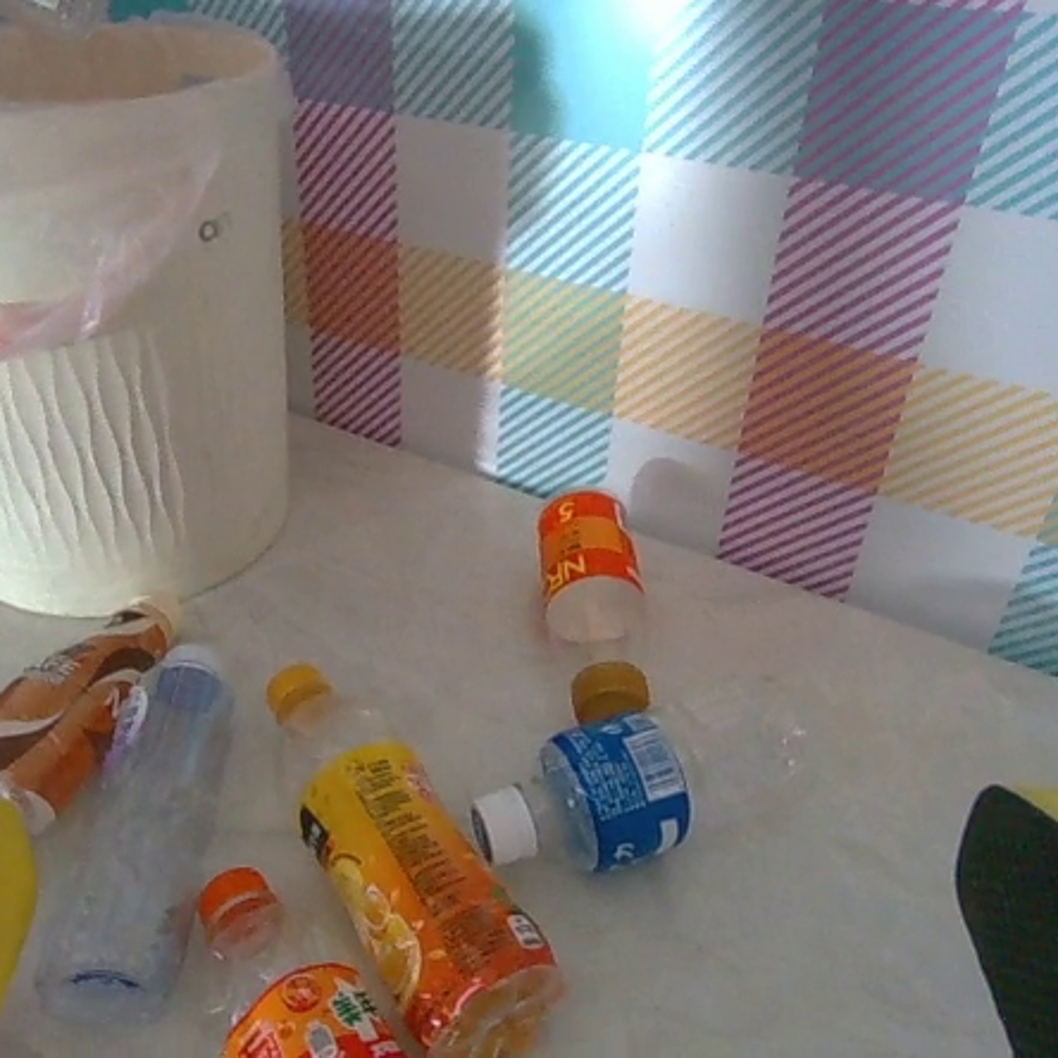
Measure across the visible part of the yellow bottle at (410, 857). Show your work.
Real span: about 5.3 cm
Opposite edges: (341, 895), (456, 832)
Apparent span = sqrt((456 - 341)^2 + (895 - 832)^2) = 131 px
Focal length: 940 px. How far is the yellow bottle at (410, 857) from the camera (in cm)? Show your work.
Distance = focal length * real span / apparent span = 940 * 5.3 / 131 = 38.0 cm
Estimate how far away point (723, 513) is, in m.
0.626
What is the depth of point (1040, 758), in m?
0.494
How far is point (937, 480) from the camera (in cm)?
54.1
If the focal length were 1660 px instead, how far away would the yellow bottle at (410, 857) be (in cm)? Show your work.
Distance = focal length * real span / apparent span = 1660 * 5.3 / 131 = 67.2 cm
